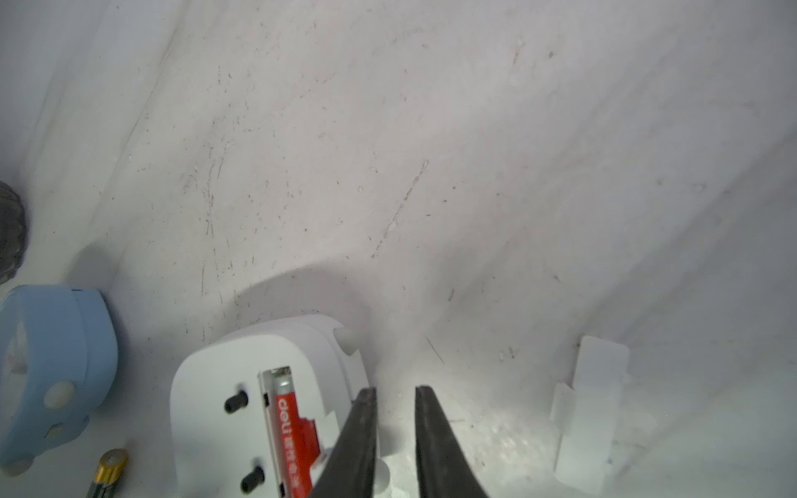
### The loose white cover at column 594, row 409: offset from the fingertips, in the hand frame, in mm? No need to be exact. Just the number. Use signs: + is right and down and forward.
[+81, +19, +11]

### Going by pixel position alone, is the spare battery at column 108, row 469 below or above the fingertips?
below

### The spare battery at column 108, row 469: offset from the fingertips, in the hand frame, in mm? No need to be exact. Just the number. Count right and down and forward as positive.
[-192, +123, +40]

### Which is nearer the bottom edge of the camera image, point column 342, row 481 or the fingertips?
point column 342, row 481

